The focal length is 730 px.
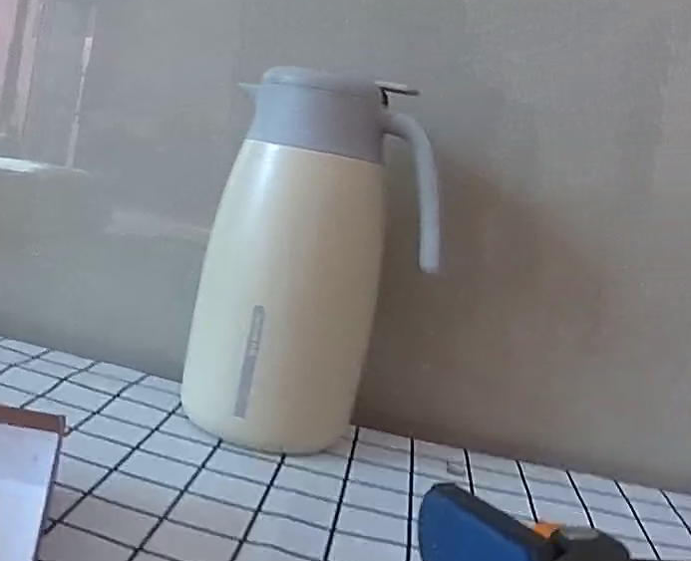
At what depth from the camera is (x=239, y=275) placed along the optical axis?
523 millimetres

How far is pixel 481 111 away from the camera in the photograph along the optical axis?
63.0 centimetres

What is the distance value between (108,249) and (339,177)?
0.873 ft

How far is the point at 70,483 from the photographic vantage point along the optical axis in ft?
1.366

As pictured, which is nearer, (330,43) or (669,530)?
(669,530)

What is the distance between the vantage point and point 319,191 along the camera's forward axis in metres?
0.516

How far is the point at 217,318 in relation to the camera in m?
0.532

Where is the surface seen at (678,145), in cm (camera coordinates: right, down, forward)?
(30.5, -12.0, 61.6)

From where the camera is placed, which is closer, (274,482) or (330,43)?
(274,482)

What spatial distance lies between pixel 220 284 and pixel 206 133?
18.3 cm

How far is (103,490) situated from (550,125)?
1.531 ft

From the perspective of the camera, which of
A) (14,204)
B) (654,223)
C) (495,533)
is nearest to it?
(495,533)

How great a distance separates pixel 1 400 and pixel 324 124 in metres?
0.314

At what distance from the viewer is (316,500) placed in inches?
18.83

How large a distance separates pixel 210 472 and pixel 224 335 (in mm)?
101

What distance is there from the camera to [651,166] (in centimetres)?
62.1

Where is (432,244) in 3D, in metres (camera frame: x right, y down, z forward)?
(0.063, -0.026, 0.536)

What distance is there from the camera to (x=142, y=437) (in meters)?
0.510

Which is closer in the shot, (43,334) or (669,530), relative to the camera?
(669,530)

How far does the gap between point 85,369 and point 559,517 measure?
41.7 cm

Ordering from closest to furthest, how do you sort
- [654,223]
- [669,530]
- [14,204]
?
[669,530] → [654,223] → [14,204]

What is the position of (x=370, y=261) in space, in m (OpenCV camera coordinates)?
(0.018, -0.014, 0.545)

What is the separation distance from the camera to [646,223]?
626 millimetres
